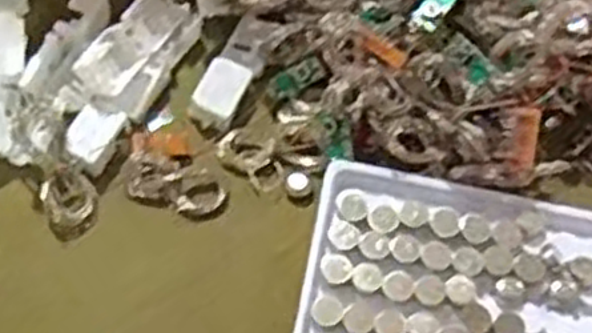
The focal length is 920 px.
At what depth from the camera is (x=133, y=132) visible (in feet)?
1.191

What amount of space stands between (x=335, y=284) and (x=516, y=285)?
2.58 inches

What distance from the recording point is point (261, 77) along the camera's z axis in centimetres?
38.3

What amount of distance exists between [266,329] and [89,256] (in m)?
0.072

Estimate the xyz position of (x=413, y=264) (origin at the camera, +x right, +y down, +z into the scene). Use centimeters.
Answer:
(4.3, 3.6, 33.6)

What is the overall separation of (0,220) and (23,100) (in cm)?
4.8

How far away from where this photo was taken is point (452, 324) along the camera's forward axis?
1.067ft

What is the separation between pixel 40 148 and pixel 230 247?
8.0 centimetres

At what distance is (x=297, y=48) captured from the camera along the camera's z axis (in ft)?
1.230

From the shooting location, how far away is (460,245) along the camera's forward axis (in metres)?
0.341

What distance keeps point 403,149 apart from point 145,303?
113 mm

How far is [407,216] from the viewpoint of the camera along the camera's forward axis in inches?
13.59

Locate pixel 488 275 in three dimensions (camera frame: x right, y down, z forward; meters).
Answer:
(0.070, 0.039, 0.335)

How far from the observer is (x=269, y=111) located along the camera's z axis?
37.8 centimetres

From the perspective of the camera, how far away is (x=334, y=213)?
1.127ft

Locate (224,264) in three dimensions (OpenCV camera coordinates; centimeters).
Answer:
(-2.7, 3.7, 34.6)

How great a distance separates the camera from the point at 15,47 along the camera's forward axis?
14.04 inches

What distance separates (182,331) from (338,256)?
63mm
